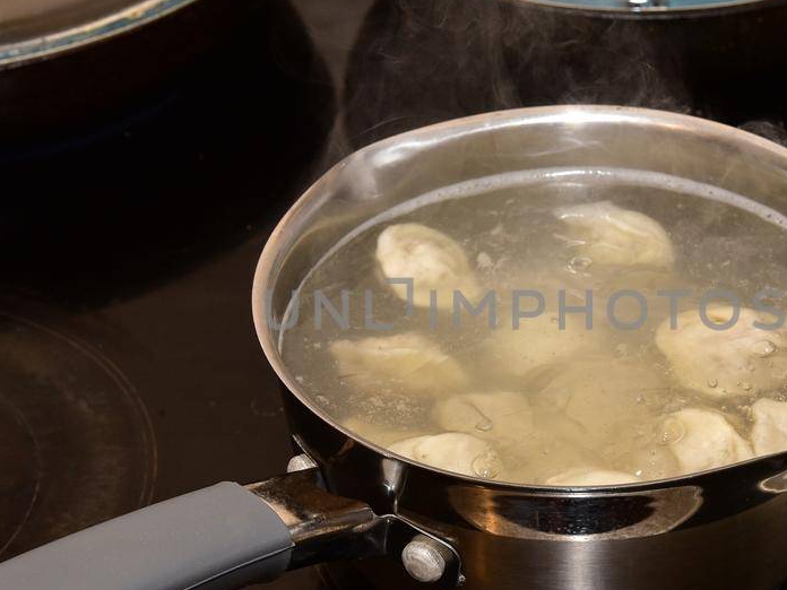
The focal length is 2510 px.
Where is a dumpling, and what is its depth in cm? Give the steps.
Location: (399, 364)
Edge pixels: (333, 352), (468, 376)
Size in the image = √((468 - 333)² + (376 - 352)²) = 137 px
Actual size ≈ 3.6 cm
Distance = focal length × actual size / size in the image = 2510 × 3.6 / 137 = 66.0 cm
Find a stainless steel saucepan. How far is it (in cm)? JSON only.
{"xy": [366, 496], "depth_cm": 59.4}
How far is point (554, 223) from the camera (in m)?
0.705
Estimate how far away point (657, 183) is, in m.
0.708
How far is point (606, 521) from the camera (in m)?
0.575
